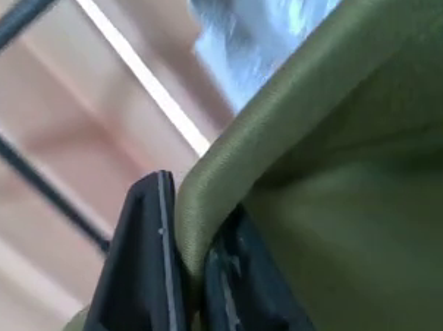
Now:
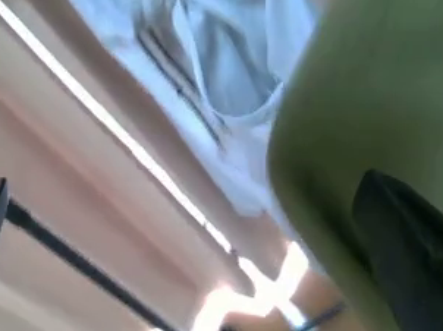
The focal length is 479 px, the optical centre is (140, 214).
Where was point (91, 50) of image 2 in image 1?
[225, 122]
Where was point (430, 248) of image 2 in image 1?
on the gripper
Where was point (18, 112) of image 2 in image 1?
[143, 168]
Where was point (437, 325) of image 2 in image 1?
on the gripper
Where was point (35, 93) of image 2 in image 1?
[163, 154]
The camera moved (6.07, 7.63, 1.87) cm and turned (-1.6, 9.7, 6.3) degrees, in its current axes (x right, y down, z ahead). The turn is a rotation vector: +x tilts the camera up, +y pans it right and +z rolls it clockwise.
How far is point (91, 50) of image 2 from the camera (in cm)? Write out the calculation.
Same point in image 1: (225, 122)
Lens distortion: small
With the camera's turn undone = (225, 122) rotated by (1.6, -9.7, -6.3) degrees = (132, 105)
Parallax in y = 105 − 50 = 55 px
Pixels from centre = 105 − 214 = -109 px
Depth = (focal length × move down − pixels from centre × move ahead) / parallax = (479 × 7.63 − (-109) × 1.87) / 55 = (3654.77 − (-203.83)) / 55 = 3858.6 / 55 = 70.2 cm
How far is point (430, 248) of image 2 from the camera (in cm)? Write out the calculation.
Same point in image 1: it moves with the camera, so can't triangulate
Depth ≈ 10.4 cm
